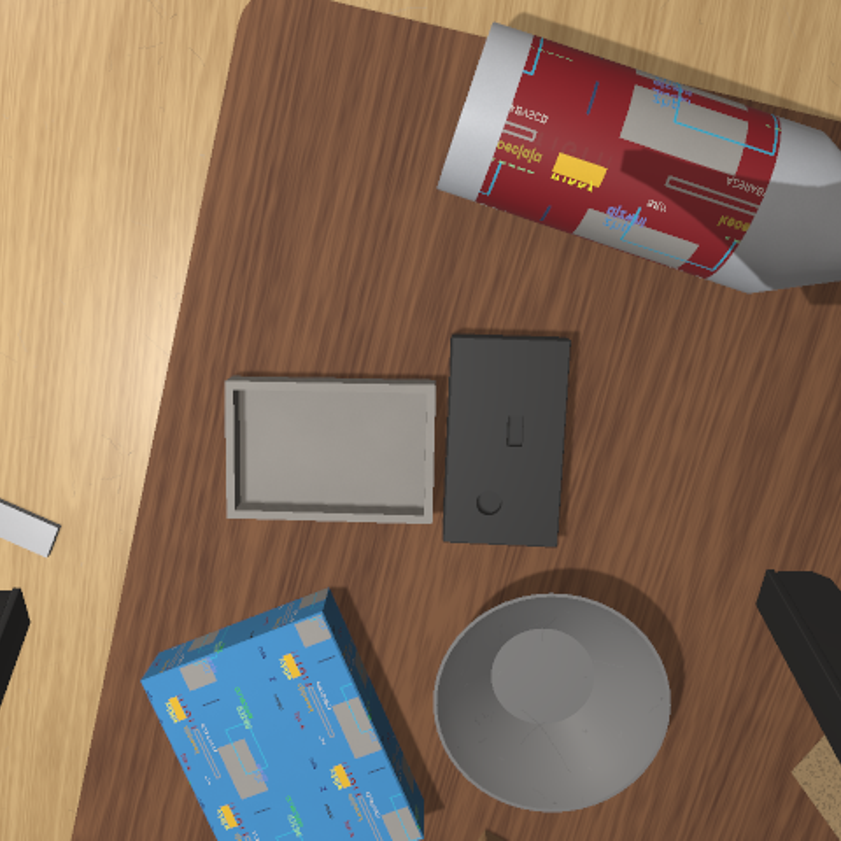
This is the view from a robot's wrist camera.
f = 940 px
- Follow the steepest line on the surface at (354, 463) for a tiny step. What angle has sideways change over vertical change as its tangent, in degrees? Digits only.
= 90
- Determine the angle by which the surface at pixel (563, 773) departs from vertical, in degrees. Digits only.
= 43
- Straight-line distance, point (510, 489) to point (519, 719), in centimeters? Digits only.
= 10.8
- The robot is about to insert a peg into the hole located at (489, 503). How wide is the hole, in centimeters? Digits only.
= 1.0
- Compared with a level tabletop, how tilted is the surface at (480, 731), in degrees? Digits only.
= 46
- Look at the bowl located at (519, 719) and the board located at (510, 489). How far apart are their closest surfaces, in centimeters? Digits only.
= 2.0
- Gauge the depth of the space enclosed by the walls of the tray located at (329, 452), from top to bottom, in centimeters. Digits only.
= 1.3
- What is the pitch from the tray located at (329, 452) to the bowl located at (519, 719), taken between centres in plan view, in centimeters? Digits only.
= 13.7
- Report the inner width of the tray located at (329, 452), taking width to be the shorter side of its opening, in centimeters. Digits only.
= 5.1
